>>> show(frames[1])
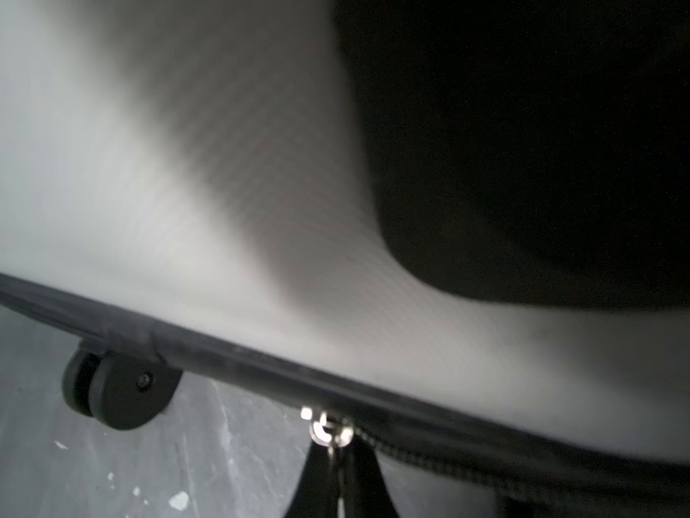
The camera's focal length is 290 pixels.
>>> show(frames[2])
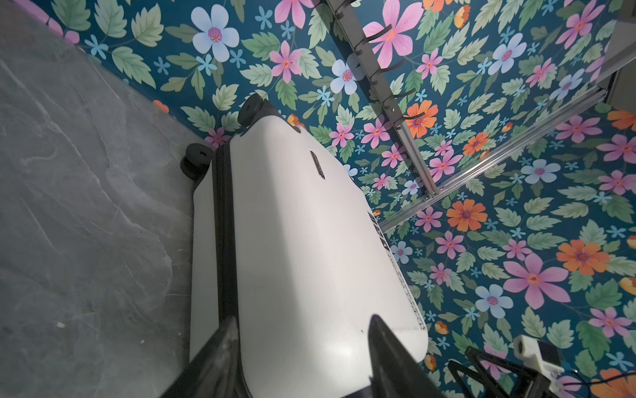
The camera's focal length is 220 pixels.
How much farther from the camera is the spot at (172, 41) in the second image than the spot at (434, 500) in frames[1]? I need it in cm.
27.4 cm
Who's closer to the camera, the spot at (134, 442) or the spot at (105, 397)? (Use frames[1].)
the spot at (105, 397)
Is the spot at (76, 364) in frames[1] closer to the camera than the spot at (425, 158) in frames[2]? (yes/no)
yes
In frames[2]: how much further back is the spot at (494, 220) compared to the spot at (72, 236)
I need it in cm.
50.0 cm
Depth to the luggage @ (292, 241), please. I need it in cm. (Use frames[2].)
20.9 cm
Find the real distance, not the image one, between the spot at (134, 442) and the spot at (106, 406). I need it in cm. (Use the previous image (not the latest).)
7.2 cm
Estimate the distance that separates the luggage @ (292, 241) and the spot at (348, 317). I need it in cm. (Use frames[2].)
7.7 cm
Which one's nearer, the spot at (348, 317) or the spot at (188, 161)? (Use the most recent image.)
the spot at (348, 317)
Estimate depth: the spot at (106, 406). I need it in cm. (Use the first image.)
15.8 cm
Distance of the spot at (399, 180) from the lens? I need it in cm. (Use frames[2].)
81.9 cm
